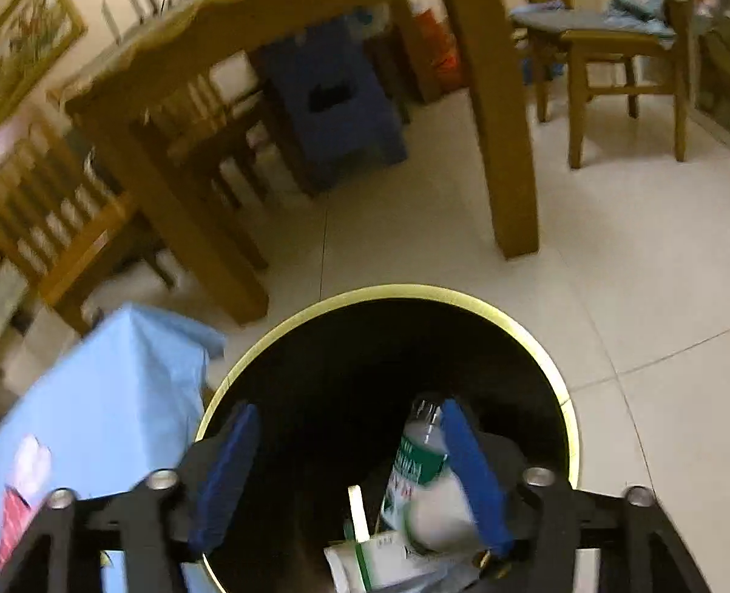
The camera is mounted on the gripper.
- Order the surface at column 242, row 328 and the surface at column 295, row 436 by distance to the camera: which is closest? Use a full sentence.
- Measured from the camera, the closer of the surface at column 242, row 328 and the surface at column 295, row 436 is the surface at column 295, row 436.
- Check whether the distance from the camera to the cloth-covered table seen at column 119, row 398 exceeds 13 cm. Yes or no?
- yes
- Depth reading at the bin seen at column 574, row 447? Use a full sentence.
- In camera coordinates, the bin seen at column 574, row 447 has a depth of 15.2 cm.
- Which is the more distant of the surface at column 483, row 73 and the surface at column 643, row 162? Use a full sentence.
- Checking the surface at column 483, row 73 against the surface at column 643, row 162, the farther from the camera turns out to be the surface at column 643, row 162.
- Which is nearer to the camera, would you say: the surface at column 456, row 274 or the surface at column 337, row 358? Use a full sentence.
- The nearer to the camera, of the surface at column 456, row 274 and the surface at column 337, row 358, is the surface at column 337, row 358.
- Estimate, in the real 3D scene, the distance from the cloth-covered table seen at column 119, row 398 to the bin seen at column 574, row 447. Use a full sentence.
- The distance from the cloth-covered table seen at column 119, row 398 to the bin seen at column 574, row 447 is 32.0 cm.
